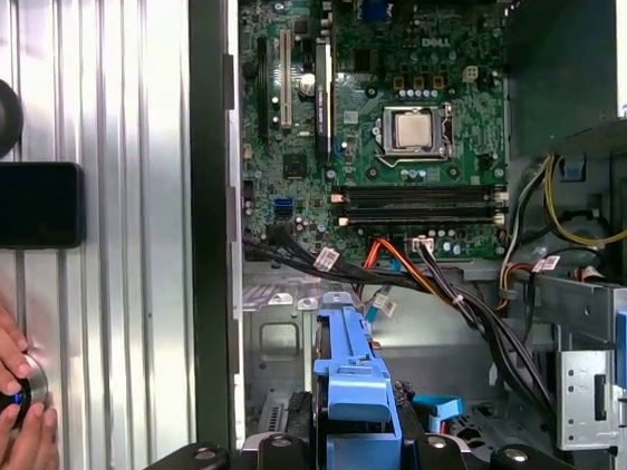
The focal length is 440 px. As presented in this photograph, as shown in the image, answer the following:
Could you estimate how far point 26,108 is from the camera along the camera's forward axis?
0.421 metres

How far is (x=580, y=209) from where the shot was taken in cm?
41.5

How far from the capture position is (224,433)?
0.811 feet

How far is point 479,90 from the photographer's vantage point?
40.5 cm

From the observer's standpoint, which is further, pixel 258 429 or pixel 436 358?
pixel 436 358

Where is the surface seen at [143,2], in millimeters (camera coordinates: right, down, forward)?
(-162, -221, 421)

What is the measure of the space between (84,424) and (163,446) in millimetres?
78

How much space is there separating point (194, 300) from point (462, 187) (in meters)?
0.266

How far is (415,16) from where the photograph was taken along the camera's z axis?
15.96 inches

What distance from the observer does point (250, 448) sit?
11.2 cm

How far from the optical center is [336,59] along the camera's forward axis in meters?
0.404

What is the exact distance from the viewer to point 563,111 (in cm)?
32.4

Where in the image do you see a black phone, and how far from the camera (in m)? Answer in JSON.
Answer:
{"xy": [22, 205], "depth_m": 0.408}

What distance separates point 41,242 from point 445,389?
0.404m

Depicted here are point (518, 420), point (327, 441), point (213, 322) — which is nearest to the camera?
point (327, 441)

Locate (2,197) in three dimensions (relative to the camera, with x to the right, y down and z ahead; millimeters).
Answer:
(-286, -34, 408)

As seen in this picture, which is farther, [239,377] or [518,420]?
[518,420]

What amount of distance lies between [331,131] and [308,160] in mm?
70

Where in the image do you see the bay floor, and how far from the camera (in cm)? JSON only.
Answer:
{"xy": [283, 344], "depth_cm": 41.7}

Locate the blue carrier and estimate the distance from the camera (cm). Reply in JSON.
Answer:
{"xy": [351, 385], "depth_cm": 13.0}
